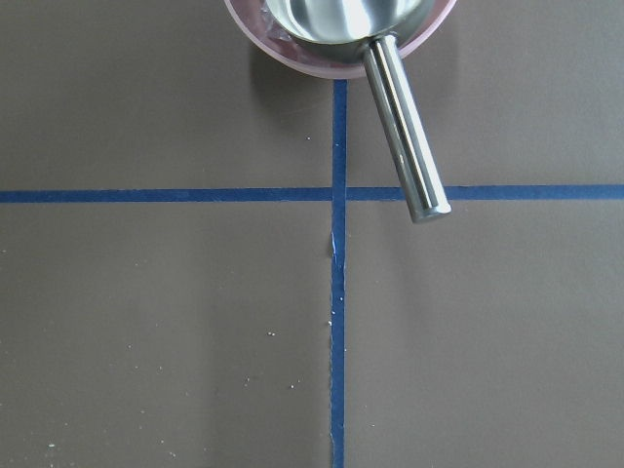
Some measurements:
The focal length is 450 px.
- How far is the point at 573,256 away from the point at 284,267 in m?
- 0.203 meters
- distance camera the point at 199,142
(in m)
- 0.344 meters
- How far is the point at 284,267 from where the picture was taken in m?
- 0.336 meters
- How far does the point at 20,339 lie from the point of view of this shot in m?
- 0.366 meters
- Compute the depth of the point at 392,297 in camera coordinates. (in m)
- 0.326 meters
